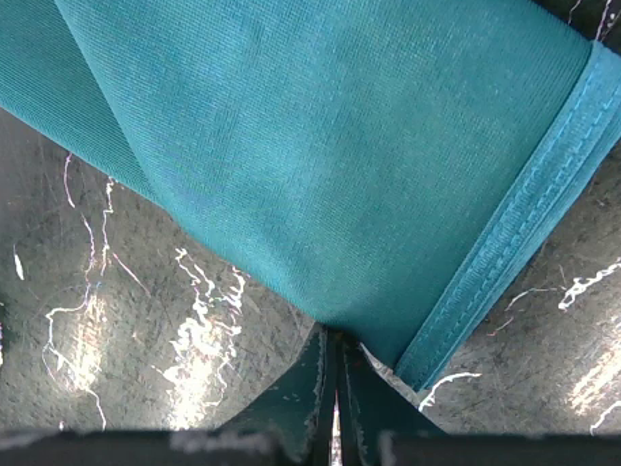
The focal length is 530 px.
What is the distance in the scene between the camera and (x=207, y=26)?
11.1 centimetres

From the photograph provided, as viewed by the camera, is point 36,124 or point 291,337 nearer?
point 36,124

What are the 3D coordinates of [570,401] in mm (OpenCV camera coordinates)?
(71, 46, 139)

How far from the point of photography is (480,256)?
0.106 m

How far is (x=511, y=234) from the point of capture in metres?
0.103

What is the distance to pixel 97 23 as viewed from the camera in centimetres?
11.7

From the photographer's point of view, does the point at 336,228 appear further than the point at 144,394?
No

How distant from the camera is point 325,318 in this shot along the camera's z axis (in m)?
0.129

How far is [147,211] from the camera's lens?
0.164 meters

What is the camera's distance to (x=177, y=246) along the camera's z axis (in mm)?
166

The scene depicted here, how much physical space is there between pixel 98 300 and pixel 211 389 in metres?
0.050

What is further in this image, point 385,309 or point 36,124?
point 36,124

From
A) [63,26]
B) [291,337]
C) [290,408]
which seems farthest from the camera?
[291,337]

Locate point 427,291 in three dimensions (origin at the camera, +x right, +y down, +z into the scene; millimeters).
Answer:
(26, 13, 116)

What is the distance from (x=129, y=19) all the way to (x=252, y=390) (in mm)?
119

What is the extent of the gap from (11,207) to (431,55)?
0.494 feet

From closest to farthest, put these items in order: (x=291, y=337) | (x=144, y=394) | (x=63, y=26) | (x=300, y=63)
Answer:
(x=300, y=63) < (x=63, y=26) < (x=291, y=337) < (x=144, y=394)

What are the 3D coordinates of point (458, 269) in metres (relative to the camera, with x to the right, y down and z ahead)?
(0.031, 0.008, 0.110)

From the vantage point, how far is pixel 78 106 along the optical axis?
136 mm

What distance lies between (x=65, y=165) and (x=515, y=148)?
13.3 cm

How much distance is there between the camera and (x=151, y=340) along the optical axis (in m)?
0.187

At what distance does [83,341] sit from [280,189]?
0.123 m

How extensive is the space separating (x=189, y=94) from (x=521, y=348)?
0.341 feet
